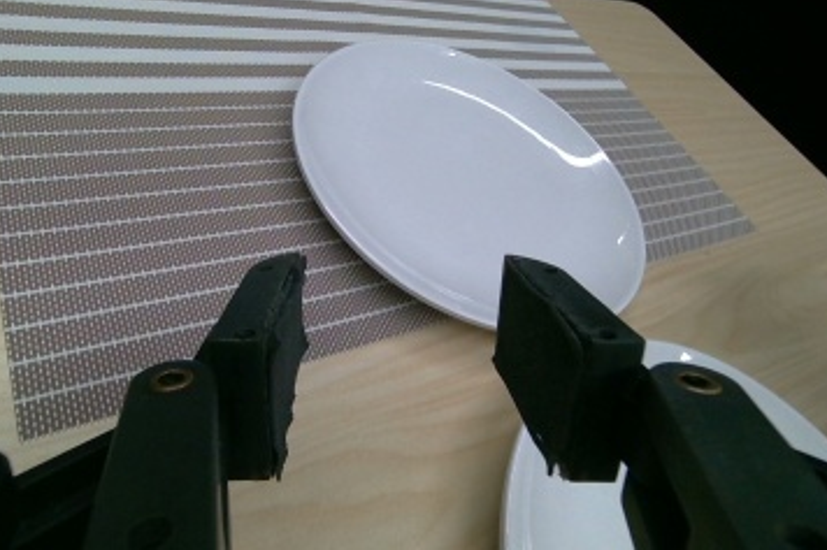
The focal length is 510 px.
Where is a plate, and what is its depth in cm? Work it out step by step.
Position in the image: (461, 177)
Edges: (303, 85), (636, 293)
Apparent span = √((636 − 303)² + (293 − 85)²) = 393 px
True span ≈ 19.5 cm
Distance from the camera = focal length × true span ÷ apparent span = 510 × 19.5 ÷ 393 = 25.3 cm
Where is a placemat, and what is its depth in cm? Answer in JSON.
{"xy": [135, 84], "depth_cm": 24.1}
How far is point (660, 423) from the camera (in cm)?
6.4
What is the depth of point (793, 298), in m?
0.330
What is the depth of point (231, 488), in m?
0.161
